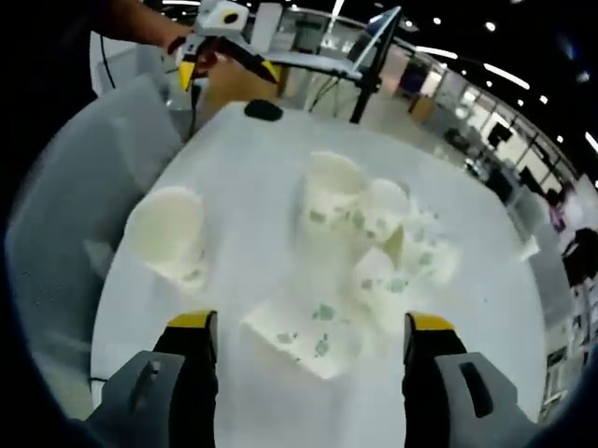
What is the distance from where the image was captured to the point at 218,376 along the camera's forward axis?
0.127m

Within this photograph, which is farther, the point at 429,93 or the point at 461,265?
the point at 429,93

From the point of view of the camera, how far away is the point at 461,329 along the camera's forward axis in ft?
0.672

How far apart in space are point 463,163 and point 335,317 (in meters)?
5.051

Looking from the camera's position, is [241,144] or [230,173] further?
[241,144]

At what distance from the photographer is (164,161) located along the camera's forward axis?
26.4 centimetres

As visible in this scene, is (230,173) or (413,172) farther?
(413,172)

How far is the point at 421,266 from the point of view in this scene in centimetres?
19.8

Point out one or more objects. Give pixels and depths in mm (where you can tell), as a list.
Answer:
- tipped cup (313,327): 128 mm
- grey chair (56,224)
- stand (369,65): 464 mm
- lone cup (168,231): 119 mm

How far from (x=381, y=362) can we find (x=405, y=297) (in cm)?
8.5

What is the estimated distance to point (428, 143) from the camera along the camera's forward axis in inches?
125.72

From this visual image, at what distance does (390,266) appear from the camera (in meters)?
0.174

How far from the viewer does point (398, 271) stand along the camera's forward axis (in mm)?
171

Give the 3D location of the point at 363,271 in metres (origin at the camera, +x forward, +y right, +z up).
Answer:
(0.177, 0.051, -0.041)

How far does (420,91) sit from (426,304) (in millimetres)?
6099

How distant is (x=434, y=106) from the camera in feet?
11.479

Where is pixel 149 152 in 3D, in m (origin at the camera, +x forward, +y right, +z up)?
(0.229, -0.263, 0.123)

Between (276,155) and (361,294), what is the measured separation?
0.266 meters
